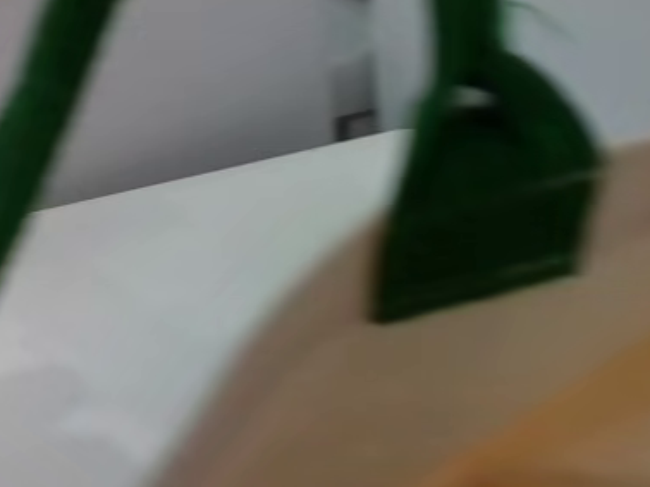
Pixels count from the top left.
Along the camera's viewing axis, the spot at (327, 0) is 94 cm out.
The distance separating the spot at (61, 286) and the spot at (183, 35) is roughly 27 cm.
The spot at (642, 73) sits 78 cm from the camera.
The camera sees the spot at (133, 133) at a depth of 88 cm.
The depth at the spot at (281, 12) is 91 cm.
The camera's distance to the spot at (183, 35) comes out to 87 cm.
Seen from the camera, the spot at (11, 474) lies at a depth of 52 cm.
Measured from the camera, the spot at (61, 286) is 70 cm away.
